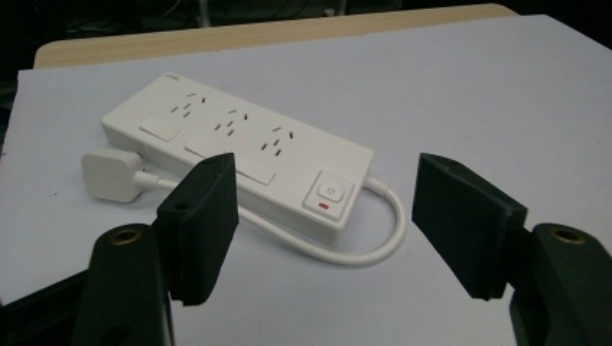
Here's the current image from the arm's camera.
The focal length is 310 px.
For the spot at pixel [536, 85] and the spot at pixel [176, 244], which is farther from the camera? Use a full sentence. Between the spot at pixel [176, 244] and the spot at pixel [536, 85], the one that lies farther from the camera is the spot at pixel [536, 85].
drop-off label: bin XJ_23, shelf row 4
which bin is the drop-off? XJ_23
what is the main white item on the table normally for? It supplies mains power to several devices from one wall outlet.
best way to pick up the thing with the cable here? Grip the body, not the cord.
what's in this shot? A white power strip with its cord curled around it lies on a pale tabletop, with two black gripper fingers in the foreground.
